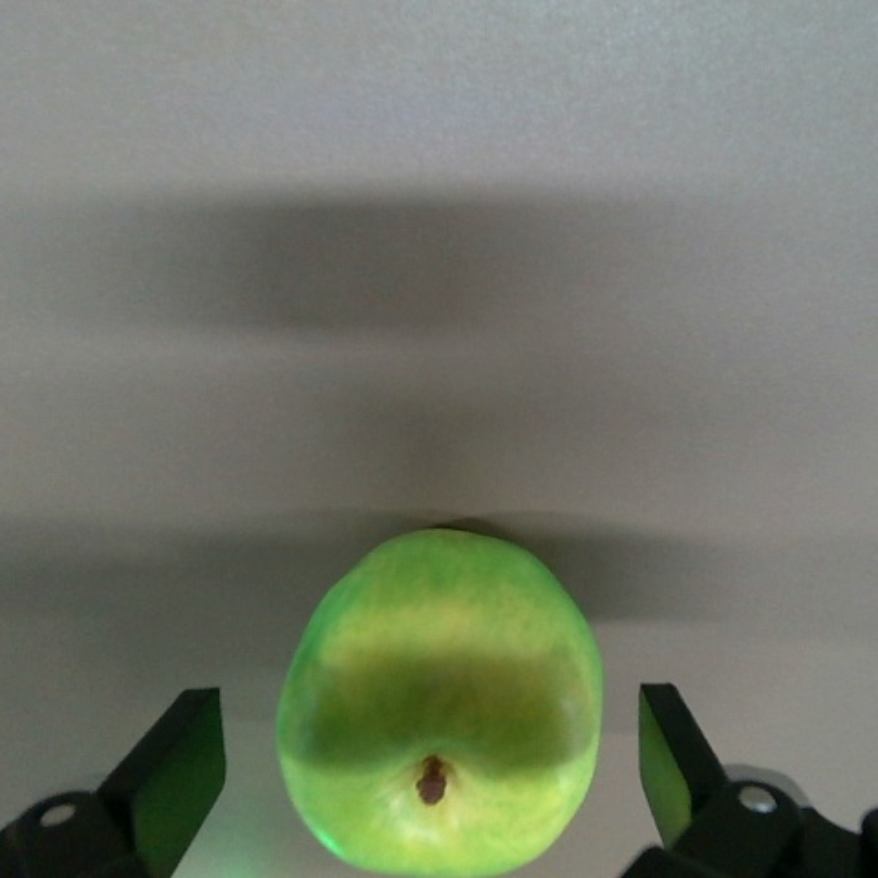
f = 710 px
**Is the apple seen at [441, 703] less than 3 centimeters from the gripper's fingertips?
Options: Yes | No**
Yes

